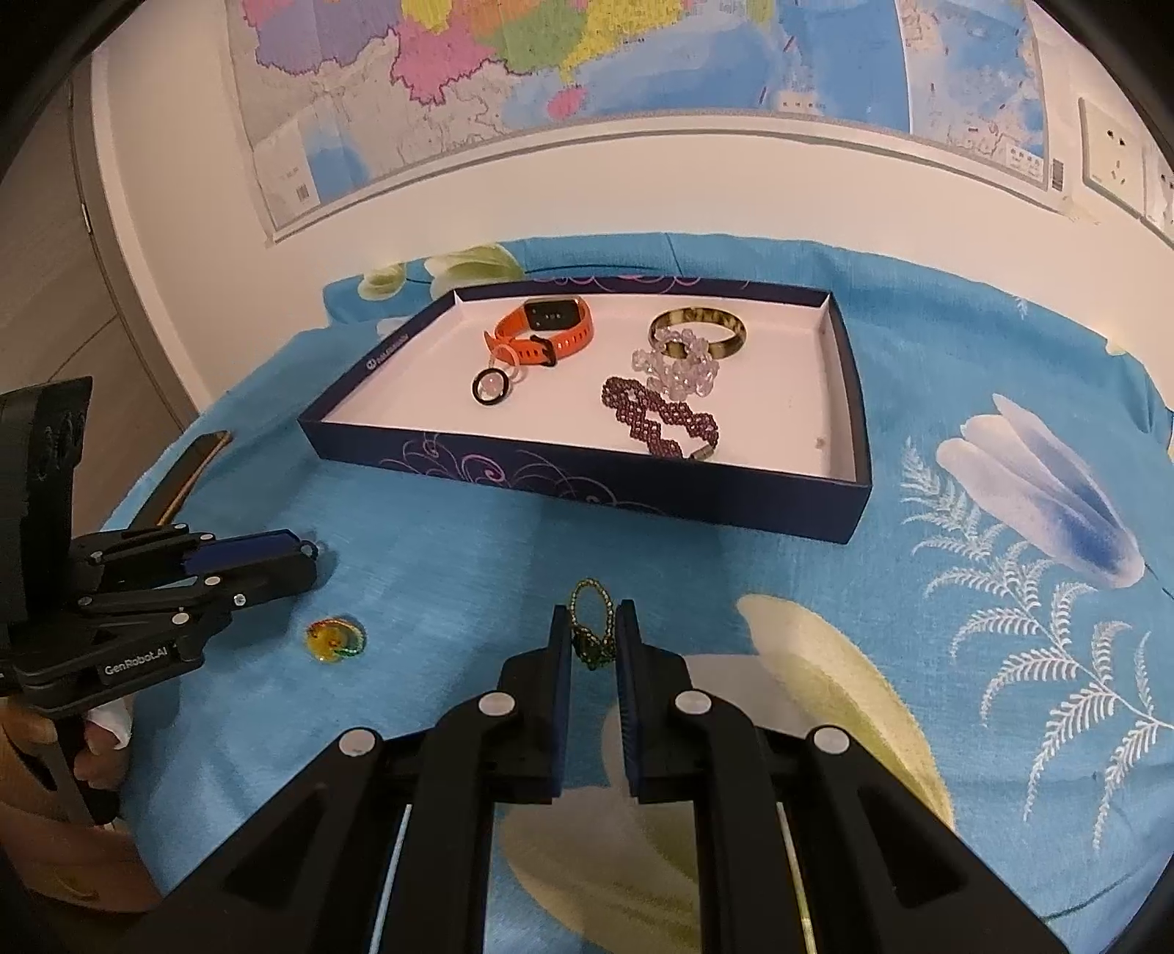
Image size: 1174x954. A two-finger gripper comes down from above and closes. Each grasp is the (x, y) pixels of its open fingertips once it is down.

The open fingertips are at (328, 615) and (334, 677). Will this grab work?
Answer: Yes

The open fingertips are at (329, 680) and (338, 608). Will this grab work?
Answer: Yes

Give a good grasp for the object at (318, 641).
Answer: [[327, 691], [334, 601]]

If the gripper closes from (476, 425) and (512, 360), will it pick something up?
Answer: No

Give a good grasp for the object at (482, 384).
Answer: [[456, 383], [542, 397]]

